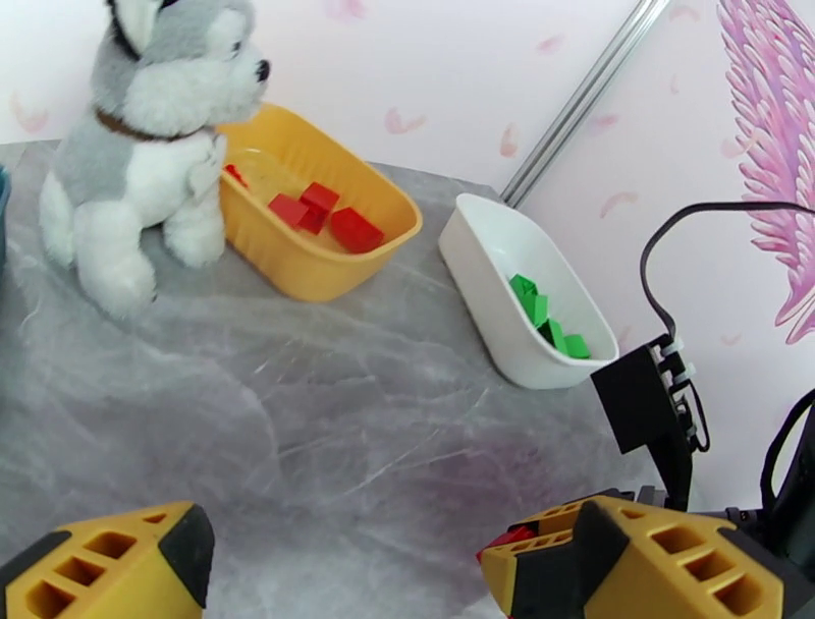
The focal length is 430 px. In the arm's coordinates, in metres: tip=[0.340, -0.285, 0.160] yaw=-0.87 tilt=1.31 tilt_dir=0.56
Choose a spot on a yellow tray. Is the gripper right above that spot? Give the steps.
Yellow tray: pixel (281, 153)
Where the gripper would land: (266, 592)
Gap right in the picture ≈ -0.076 m, after correcting for the viewing angle (in raw pixels, the point is right of the landing spot)
Gap up in the picture ≈ 0.420 m
Picture right, in the arm's axes = (cos(yaw), sin(yaw)) = (cos(-0.87), sin(-0.87)) = (0.645, -0.764)
Picture up, in the arm's axes = (-sin(yaw), cos(yaw)) = (0.764, 0.645)
Move = gap right * picture right + gap up * picture up = -0.076 * (0.645, -0.764) + 0.420 * (0.764, 0.645) = (0.272, 0.329) m
Target = tip + move = (0.340, -0.285) + (0.272, 0.329) = (0.612, 0.044) m
Length of the move = sqrt(0.272^2 + 0.329^2) = 0.427 m
Lined up (within 0.02 m)? 0.427 >= 0.02, so no
